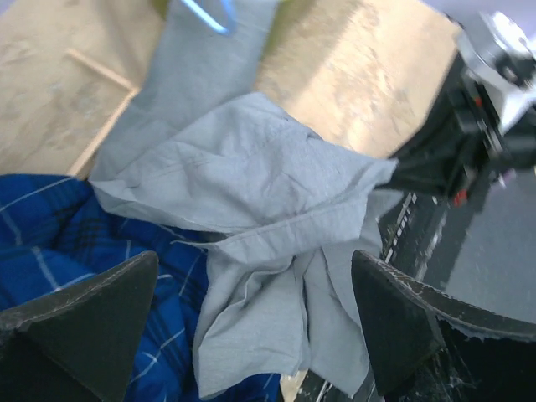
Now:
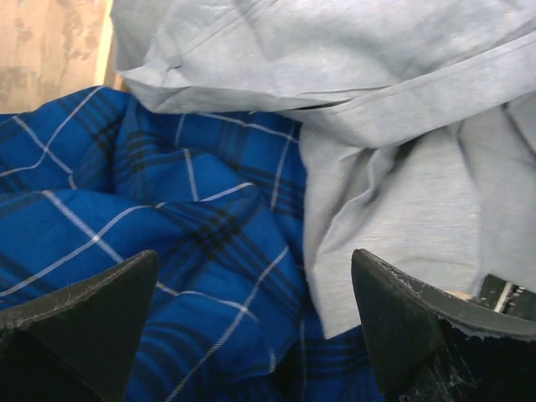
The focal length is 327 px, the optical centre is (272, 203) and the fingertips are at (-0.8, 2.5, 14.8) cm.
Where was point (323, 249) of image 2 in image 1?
[208, 335]
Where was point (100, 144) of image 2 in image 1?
[58, 218]
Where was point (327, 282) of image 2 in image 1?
[207, 358]
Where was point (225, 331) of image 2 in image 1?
[143, 370]
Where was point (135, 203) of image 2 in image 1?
[90, 271]
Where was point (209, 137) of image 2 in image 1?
[144, 237]
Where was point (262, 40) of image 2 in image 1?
[192, 187]
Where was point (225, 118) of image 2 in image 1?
[161, 226]
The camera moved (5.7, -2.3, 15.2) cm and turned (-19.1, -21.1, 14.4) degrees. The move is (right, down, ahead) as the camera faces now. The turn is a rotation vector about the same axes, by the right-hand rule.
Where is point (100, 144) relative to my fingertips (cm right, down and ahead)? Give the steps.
In image 1: (58, 218)
Lens distortion: small
Corrected for the turn = (58, 218) rotated by (19.1, 21.1, -14.4) degrees = (195, 145)
Parallax in x = 195 - 100 = 95 px
Pixels from centre = 195 - 272 = -77 px
Depth = (focal length · move right - pixels from centre · move ahead) / parallax = (327 · 5.7 - (-77) · 15.2) / 95 = (1863.9 - (-1170.4)) / 95 = 3034.3 / 95 = 31.9 cm
Right of the camera ≈ -17.0 cm
Down from the camera ≈ -5.9 cm
From the fingertips = (right, down, depth) - fingertips = (-17.0, -5.9, 31.9) - (-0.8, 2.5, 14.8) = (-16.2, -8.4, 17.1) cm
Is that point where the fingertips would close? no
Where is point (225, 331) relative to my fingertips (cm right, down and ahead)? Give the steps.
In image 1: (143, 370)
Lens distortion: small
Corrected for the turn = (143, 370) rotated by (19.1, 21.1, -14.4) degrees = (301, 252)
Parallax in y = 252 - 331 = -79 px
Pixels from centre = 252 - 203 = 49 px
Depth = (focal length · move down - pixels from centre · move ahead) / parallax = (327 · (-2.3) - 49 · 15.2) / (-79) = (-752.1 - 744.8) / (-79) = -1496.9 / (-79) = 18.9 cm
Right of the camera = (x - centre x) · depth / focal length = (225 - 272) · 18.9 / 327 = -2.7 cm
Down from the camera = (y - centre y) · depth / focal length = (331 - 203) · 18.9 / 327 = 7.4 cm
From the fingertips = (right, down, depth) - fingertips = (-2.7, 7.4, 18.9) - (-0.8, 2.5, 14.8) = (-1.9, 4.9, 4.1) cm
Is that point where the fingertips would close? no
